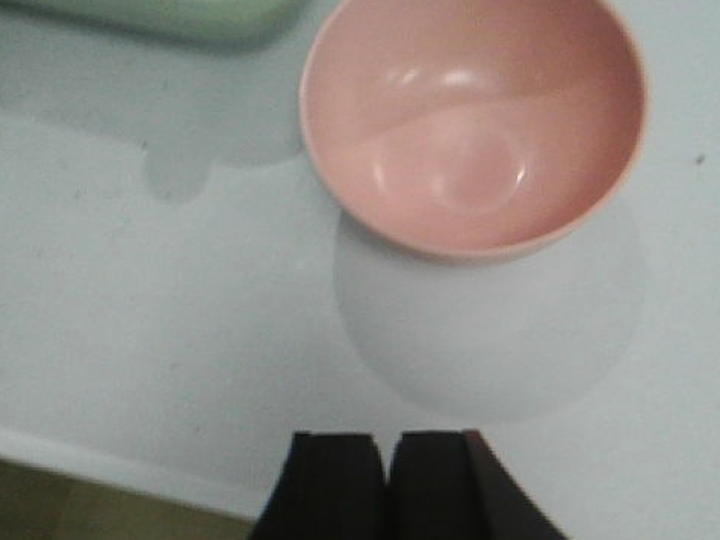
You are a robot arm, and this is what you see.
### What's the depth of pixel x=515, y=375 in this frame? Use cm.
approx. 30.3 cm

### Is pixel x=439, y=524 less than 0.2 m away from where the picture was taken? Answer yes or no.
yes

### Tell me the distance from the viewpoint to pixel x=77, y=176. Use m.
approx. 0.351 m

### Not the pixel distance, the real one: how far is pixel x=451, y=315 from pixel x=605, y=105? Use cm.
approx. 11.4 cm

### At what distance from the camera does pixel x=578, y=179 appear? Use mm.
approx. 317 mm

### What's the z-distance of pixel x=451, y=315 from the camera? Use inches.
approx. 12.4 in

